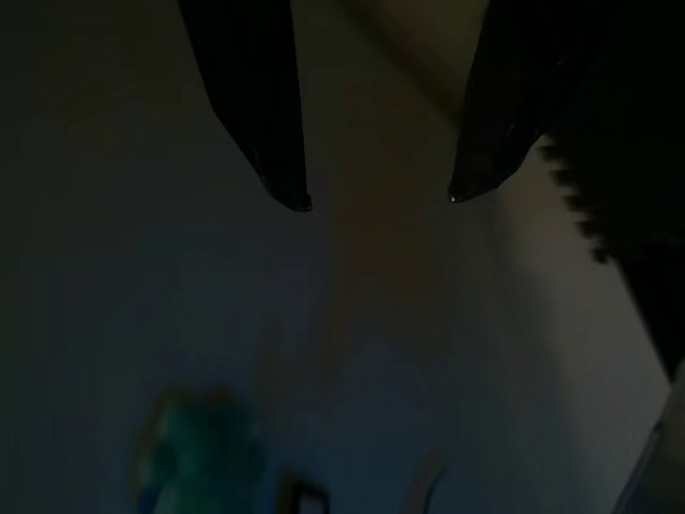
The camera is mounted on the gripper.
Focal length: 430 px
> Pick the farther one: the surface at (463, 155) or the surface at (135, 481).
the surface at (135, 481)
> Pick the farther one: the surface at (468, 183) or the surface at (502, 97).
the surface at (468, 183)
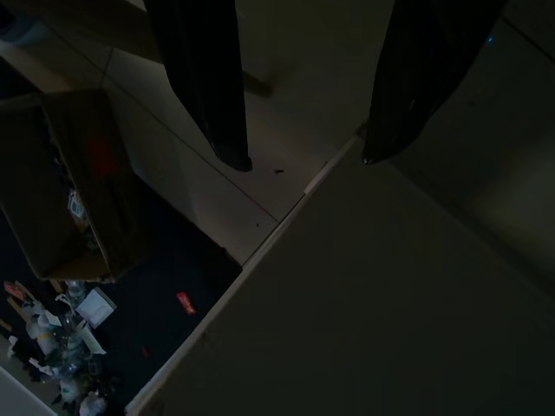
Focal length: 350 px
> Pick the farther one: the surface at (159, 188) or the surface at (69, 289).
the surface at (69, 289)
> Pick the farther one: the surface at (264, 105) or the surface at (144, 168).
the surface at (144, 168)
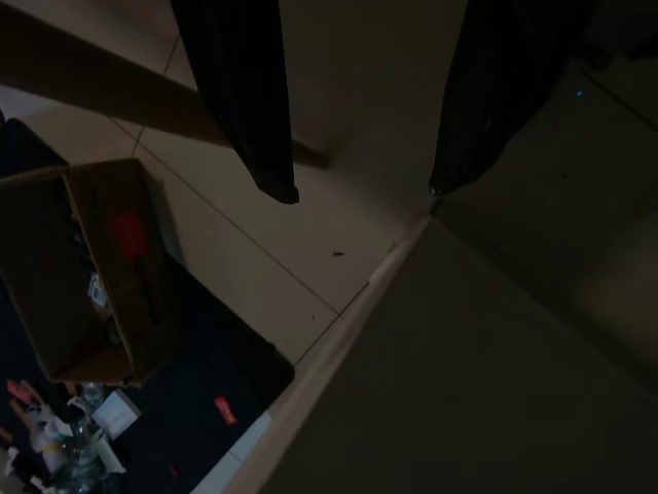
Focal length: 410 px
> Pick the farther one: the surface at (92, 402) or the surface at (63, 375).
the surface at (92, 402)
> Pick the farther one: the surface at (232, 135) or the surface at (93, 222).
the surface at (93, 222)
